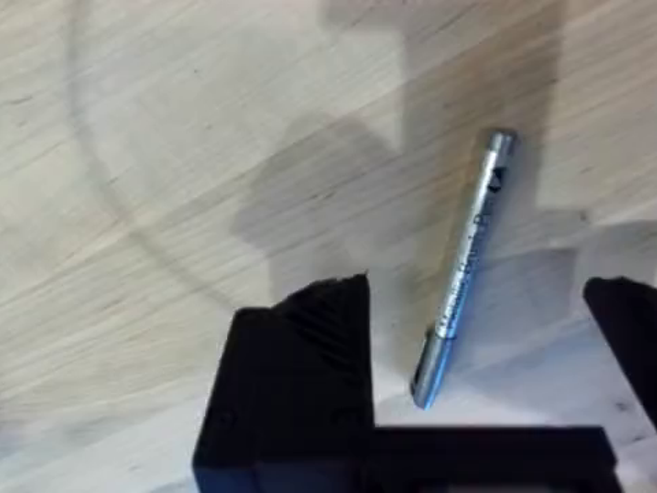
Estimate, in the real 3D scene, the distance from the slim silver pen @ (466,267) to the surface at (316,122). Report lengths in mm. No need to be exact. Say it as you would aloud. Ninety millimetres
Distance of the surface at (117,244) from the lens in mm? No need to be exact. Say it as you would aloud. Two hundred thirty-six millimetres
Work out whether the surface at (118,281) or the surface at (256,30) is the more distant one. The surface at (118,281)
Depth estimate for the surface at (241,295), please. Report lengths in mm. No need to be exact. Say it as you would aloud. Two hundred forty-two millimetres
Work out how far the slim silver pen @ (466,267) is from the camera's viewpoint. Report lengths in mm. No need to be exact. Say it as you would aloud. Two hundred seventeen millimetres
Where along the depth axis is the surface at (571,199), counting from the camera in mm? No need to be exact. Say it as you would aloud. Two hundred six millimetres
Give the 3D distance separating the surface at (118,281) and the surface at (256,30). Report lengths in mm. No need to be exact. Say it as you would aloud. One hundred thirty-three millimetres
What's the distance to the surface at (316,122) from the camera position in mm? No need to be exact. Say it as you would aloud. Two hundred three millimetres
